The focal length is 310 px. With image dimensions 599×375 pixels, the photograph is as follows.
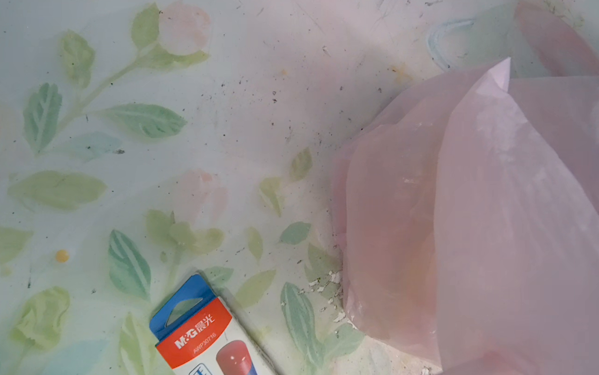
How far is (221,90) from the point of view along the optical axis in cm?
27.5

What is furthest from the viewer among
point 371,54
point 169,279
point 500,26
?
point 500,26

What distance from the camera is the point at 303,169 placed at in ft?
0.88

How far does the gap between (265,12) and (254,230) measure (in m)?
0.18

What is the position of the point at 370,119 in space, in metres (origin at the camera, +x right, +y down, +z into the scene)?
(0.066, -0.055, 0.292)

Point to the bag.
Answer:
(517, 242)

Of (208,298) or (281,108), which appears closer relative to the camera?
(208,298)

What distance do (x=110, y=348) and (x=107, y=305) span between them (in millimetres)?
27

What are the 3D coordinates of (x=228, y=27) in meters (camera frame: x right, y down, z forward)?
(-0.059, -0.124, 0.292)

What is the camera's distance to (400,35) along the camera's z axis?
0.32 metres

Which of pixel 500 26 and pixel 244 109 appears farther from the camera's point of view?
pixel 500 26

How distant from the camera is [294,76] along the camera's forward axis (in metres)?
0.29

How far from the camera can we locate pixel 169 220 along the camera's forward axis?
9.43 inches

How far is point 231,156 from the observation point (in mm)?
261

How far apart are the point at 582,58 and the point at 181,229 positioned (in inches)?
18.74

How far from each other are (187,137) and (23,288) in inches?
5.59

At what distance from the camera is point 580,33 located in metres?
0.38

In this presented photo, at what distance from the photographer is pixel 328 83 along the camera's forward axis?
11.60 inches
